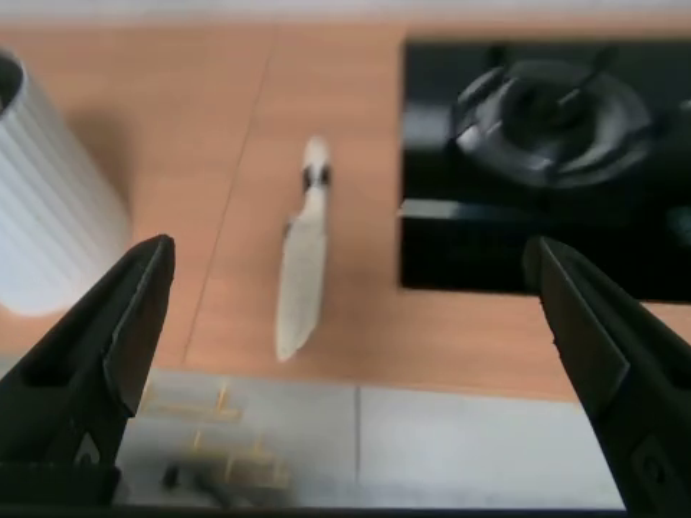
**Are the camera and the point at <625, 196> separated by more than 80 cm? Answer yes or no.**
no

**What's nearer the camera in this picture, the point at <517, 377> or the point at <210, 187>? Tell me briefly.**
The point at <517, 377> is closest.

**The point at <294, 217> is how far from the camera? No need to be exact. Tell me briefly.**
46 cm from the camera.

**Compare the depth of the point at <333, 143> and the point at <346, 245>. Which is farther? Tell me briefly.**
Probably the point at <333, 143>.

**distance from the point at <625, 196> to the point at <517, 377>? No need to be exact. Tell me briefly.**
22 cm

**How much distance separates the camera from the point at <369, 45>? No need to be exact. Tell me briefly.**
Depth: 60 cm.

